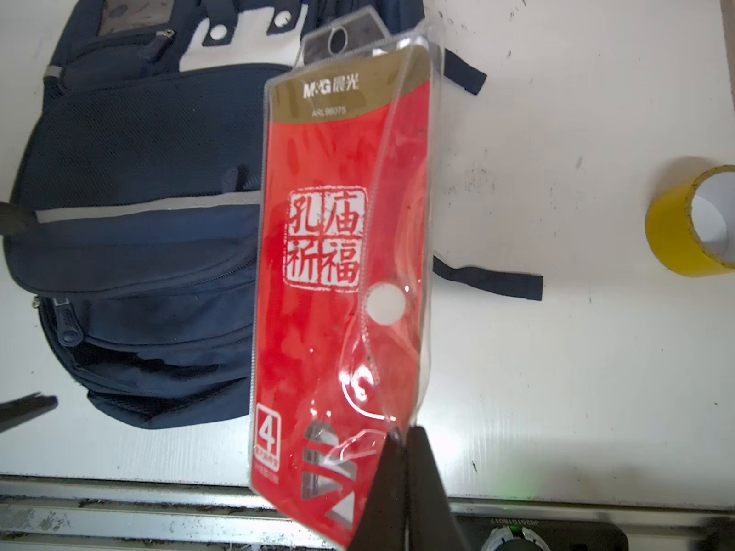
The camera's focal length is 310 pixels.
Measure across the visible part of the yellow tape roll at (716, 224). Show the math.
Physical span ≈ 9.3 cm
Edge pixels: (710, 169), (723, 272)
Span in the image = √((723 − 710)² + (272 − 169)²) = 104 px
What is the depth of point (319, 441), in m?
0.118
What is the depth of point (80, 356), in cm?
27.7
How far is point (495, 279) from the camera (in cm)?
32.6
